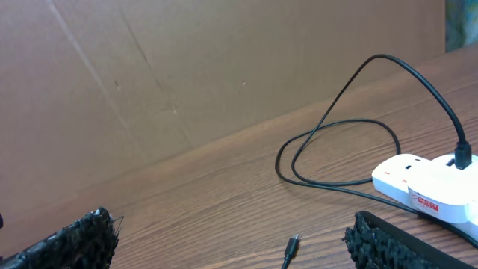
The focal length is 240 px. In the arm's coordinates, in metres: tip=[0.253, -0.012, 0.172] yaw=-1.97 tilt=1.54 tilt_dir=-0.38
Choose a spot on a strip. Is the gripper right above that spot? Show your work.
Strip: at (422, 187)
Spot straight below the gripper: below the image
Error right in the image ≈ 0.137 m
Error up in the image ≈ 0.115 m
Image right, in the arm's axes = (cos(yaw), sin(yaw)) = (cos(-1.97), sin(-1.97)) = (-0.389, -0.921)
Image up, in the arm's axes = (-sin(yaw), cos(yaw)) = (0.921, -0.389)
Move = error right * image right + error up * image up = 0.137 * (-0.389, -0.921) + 0.115 * (0.921, -0.389) = (0.053, -0.171) m
Goal = tip + move = (0.253, -0.012) + (0.053, -0.171) = (0.306, -0.183) m
Length of the move = sqrt(0.053^2 + (-0.171)^2) = 0.179 m
Lined up (within 0.02 m)? 0.179 >= 0.02, so no
